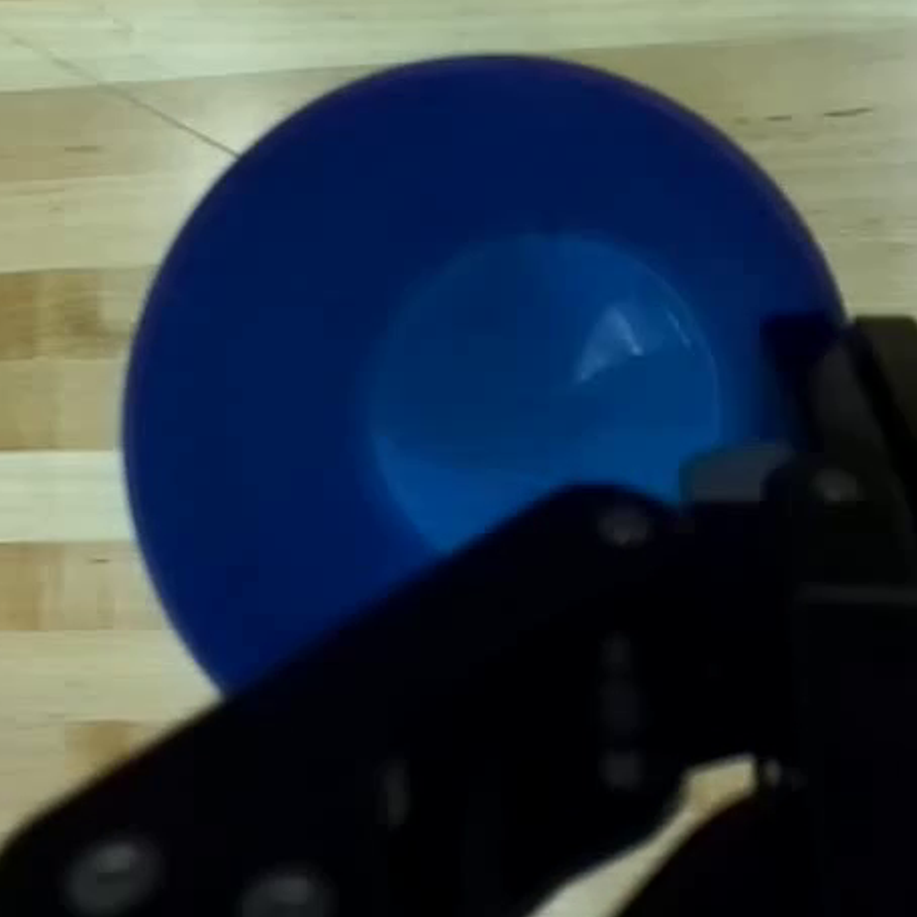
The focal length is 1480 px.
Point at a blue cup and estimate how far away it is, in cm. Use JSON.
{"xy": [487, 265], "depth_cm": 19.6}
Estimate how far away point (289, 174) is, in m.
0.174
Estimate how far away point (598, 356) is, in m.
0.196
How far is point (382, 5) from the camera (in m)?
0.422
